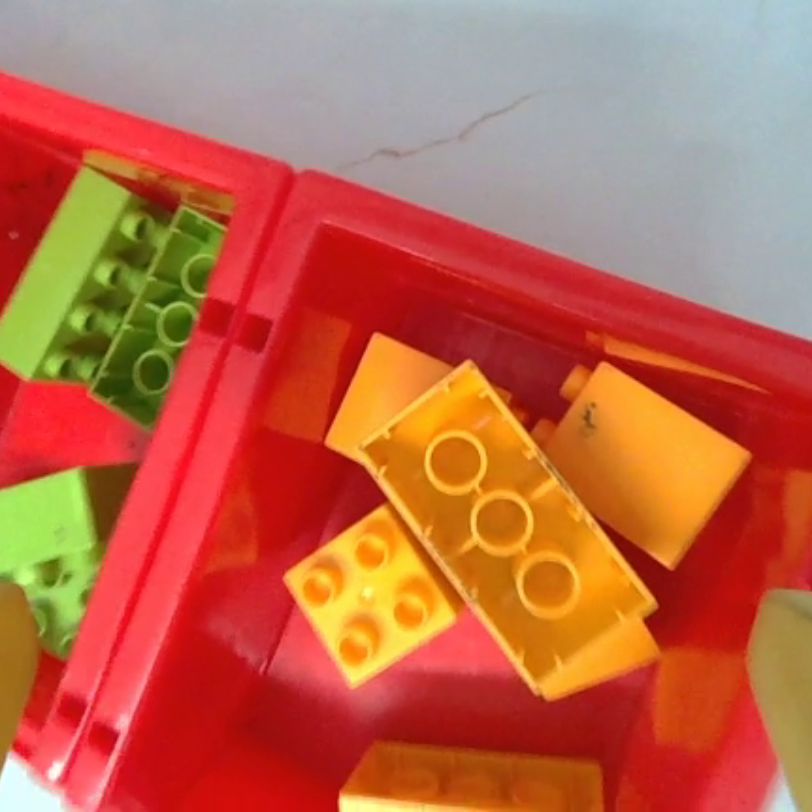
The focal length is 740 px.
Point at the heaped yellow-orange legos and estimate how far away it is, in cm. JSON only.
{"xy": [502, 520], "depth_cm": 16.1}
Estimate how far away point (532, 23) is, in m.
0.219
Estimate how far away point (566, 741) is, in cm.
19.9
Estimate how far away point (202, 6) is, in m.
0.251
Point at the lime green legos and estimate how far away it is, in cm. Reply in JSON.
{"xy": [97, 285], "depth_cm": 22.0}
